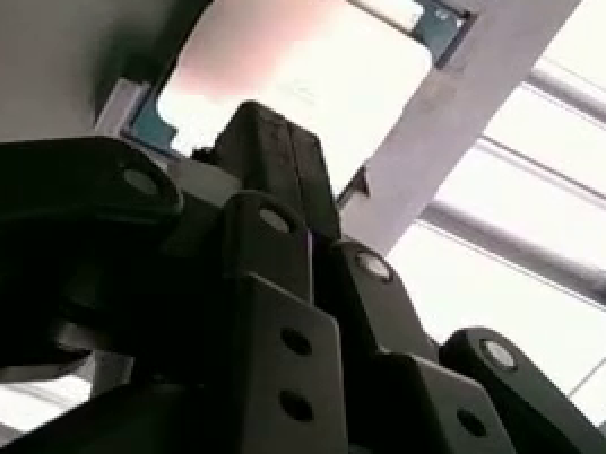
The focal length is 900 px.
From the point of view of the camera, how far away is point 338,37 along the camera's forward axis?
16.9 centimetres

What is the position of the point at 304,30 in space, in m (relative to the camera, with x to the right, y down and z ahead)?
(0.000, -0.037, 0.168)

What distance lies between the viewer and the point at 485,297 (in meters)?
0.231

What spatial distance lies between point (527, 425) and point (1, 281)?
0.065 meters

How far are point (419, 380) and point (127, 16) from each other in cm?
11.0

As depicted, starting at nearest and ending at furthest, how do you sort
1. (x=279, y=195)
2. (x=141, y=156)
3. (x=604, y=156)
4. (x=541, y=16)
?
(x=141, y=156) < (x=279, y=195) < (x=541, y=16) < (x=604, y=156)

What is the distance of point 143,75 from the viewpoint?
0.177m

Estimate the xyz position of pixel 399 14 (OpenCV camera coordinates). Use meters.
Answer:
(0.018, -0.039, 0.169)

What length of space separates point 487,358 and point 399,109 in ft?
0.229

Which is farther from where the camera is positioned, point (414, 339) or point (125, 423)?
point (414, 339)

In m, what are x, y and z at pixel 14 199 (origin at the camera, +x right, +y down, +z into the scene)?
(-0.031, -0.003, 0.095)

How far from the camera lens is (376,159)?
0.199 meters

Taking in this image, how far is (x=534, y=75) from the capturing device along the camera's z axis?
19.9 cm

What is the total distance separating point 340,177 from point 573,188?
0.063 metres

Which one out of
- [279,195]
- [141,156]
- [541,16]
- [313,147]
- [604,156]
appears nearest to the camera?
[141,156]

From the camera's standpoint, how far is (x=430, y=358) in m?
0.116

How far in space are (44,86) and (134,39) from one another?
22mm

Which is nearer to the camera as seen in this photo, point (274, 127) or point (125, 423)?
point (125, 423)

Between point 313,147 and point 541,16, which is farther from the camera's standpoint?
point 541,16

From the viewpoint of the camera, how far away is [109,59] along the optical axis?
0.184m

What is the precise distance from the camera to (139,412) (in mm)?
82

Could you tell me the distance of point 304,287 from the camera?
4.32 inches

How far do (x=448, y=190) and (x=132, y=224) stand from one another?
12.2 centimetres
